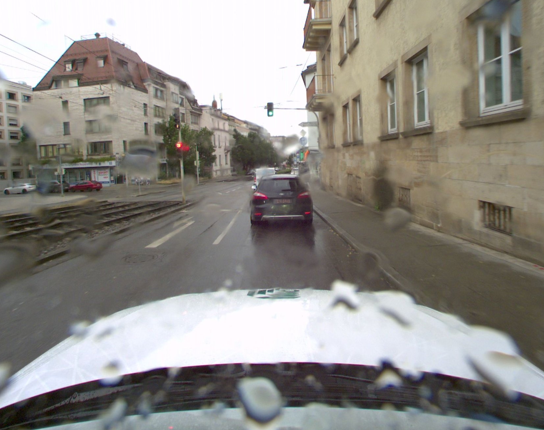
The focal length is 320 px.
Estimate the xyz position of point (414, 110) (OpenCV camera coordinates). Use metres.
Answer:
(3.58, -2.62, 7.78)

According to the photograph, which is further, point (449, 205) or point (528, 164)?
point (449, 205)

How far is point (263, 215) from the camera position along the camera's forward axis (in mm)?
8689

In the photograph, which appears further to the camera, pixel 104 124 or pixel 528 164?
pixel 104 124

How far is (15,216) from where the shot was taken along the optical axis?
13.8 meters

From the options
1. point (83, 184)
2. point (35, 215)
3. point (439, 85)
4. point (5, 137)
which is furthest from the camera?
point (5, 137)

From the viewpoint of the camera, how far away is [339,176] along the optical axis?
16436 millimetres

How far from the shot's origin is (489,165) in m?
5.03

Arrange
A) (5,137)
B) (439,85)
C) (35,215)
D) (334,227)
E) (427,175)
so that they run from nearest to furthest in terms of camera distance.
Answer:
1. (439,85)
2. (427,175)
3. (334,227)
4. (35,215)
5. (5,137)

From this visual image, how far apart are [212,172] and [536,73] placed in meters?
68.8

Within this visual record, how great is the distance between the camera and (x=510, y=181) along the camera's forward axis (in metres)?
4.65

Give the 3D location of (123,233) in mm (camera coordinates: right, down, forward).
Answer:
(-3994, 437, 8673)

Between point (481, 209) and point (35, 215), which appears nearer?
point (481, 209)

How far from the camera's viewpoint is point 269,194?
848 cm

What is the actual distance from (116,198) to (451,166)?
919 inches

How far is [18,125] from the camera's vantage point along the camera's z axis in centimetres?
6597

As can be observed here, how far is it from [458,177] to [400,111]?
9.79 ft

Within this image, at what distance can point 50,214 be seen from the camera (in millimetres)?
14798

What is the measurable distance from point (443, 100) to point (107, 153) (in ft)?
158

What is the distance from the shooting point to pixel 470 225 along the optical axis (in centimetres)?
574

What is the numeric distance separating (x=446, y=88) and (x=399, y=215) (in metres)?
3.78

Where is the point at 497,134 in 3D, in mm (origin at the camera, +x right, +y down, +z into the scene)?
(3426, -1228, 4758)

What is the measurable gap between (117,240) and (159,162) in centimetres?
4905
